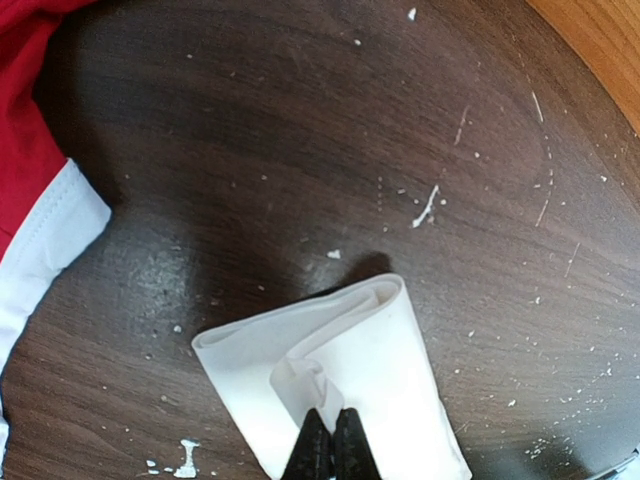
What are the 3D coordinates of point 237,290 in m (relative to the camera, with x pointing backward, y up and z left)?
(-0.103, -0.013, 0.029)

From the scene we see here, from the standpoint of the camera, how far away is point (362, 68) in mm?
89

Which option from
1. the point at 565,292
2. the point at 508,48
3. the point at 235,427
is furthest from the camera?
the point at 565,292

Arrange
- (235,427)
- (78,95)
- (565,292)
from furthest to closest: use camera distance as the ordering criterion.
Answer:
1. (565,292)
2. (235,427)
3. (78,95)

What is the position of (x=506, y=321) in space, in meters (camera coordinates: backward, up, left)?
(-0.136, -0.033, -0.080)

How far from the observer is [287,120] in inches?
3.53

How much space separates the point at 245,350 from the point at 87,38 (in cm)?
11.2

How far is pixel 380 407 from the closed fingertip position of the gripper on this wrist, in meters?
0.04

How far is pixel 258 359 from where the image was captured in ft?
0.36

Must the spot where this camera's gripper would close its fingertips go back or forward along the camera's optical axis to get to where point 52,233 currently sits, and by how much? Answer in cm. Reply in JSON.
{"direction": "back", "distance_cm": 2.3}

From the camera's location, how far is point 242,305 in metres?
0.10

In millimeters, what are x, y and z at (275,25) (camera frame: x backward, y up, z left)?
(-80, 63, 15)

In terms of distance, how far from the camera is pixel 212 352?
0.11 meters

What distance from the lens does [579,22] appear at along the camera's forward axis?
0.269ft

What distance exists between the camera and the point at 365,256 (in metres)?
0.11

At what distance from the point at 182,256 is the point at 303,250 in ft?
0.12

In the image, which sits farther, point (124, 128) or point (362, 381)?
point (362, 381)

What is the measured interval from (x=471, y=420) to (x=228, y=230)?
6.20 inches

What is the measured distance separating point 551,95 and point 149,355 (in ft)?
0.60

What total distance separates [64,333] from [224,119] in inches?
3.69

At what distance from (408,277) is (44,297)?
130 millimetres

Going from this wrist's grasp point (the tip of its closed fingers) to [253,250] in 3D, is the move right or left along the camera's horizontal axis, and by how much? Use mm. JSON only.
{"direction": "left", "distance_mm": 24}

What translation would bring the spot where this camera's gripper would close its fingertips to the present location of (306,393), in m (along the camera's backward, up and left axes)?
(-0.014, 0.003, 0.009)

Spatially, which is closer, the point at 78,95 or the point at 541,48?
the point at 78,95

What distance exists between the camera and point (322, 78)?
8.8 cm

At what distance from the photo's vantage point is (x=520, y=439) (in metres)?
0.18

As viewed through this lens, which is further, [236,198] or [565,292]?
[565,292]
